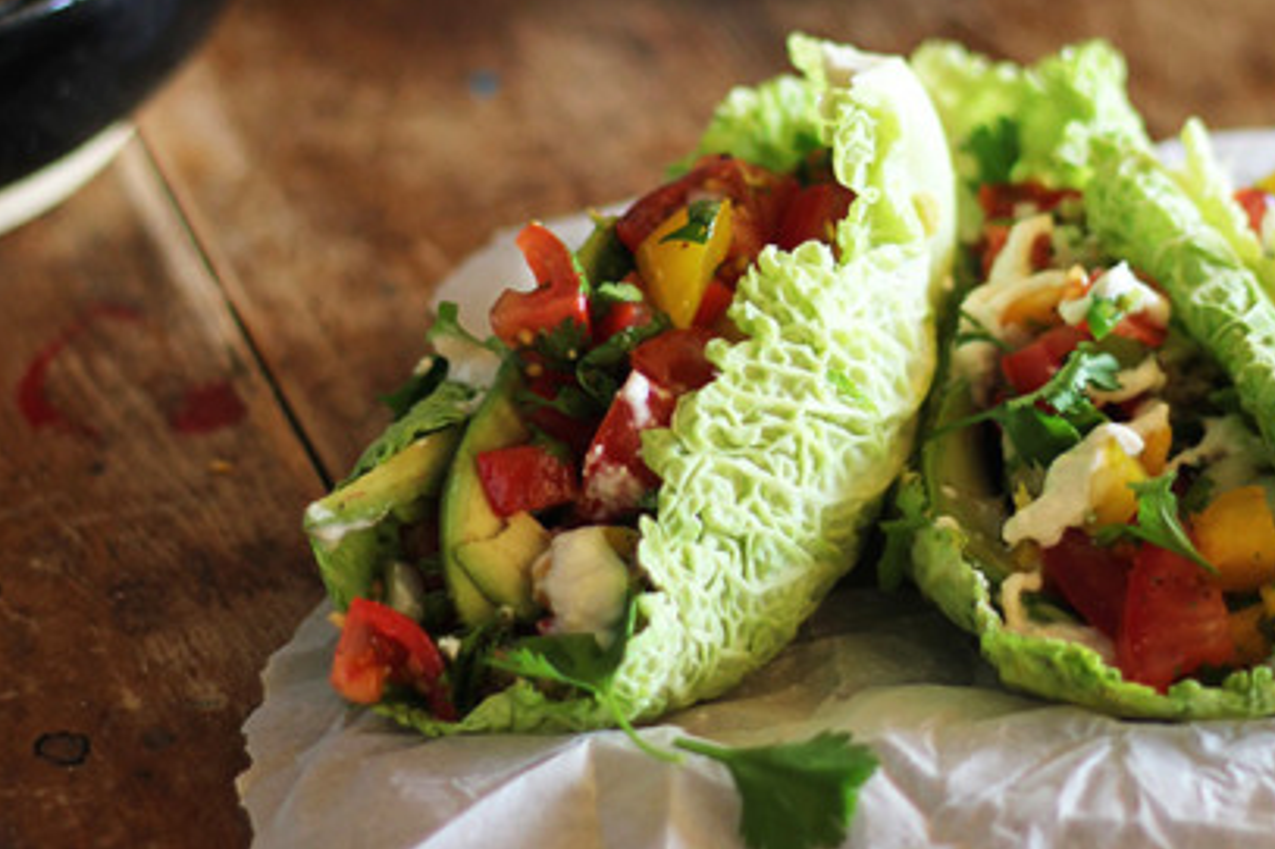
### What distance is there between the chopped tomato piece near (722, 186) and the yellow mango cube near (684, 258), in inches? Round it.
1 in

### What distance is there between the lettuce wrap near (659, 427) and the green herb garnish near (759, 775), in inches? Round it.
2 in

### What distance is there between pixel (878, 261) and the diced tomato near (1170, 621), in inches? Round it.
3 in

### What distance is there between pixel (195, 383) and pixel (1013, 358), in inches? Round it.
7 in

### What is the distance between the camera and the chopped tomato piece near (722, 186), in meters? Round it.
0.67 m

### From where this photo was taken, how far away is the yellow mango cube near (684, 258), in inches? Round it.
25 in

